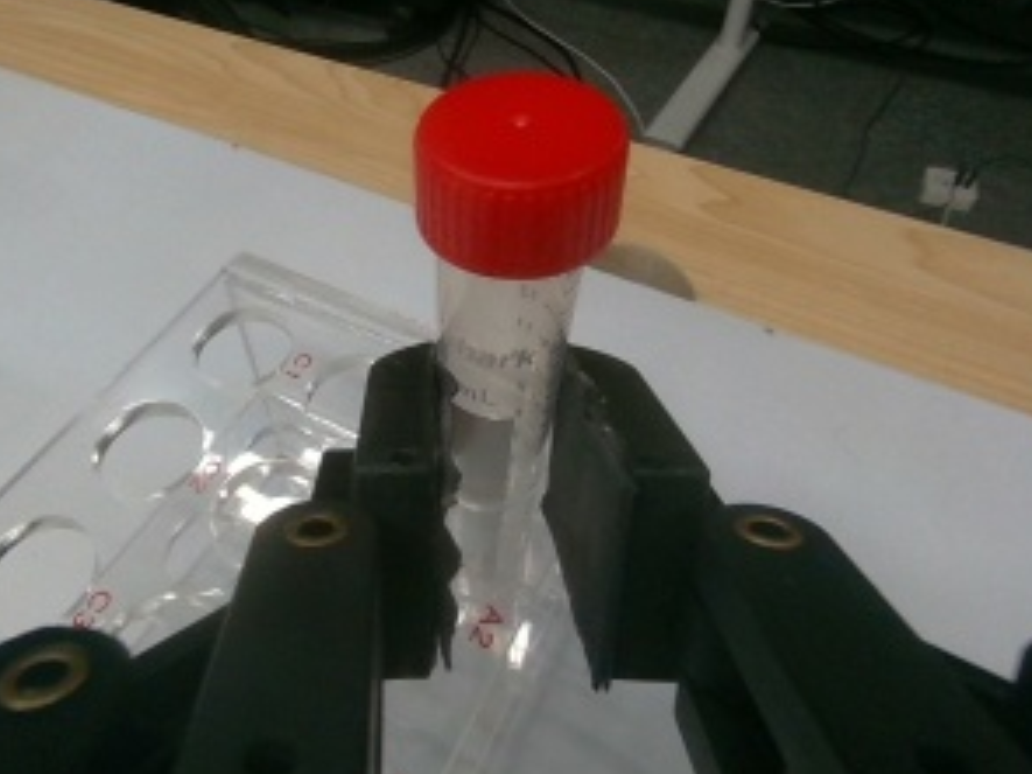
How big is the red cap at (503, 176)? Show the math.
Actual size ≈ 1.6 cm
Endpoints: (418, 176), (624, 176)
Size in the image = 624 - 418 = 206 px
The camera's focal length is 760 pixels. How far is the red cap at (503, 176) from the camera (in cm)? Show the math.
Distance from the camera = focal length * actual size / size in the image = 760 * 1.6 / 206 = 5.9 cm
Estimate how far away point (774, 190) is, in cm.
29.2
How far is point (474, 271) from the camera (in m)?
0.063
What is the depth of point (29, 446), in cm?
20.9
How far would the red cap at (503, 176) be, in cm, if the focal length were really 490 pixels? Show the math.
Distance from the camera = focal length * actual size / size in the image = 490 * 1.6 / 206 = 3.8 cm
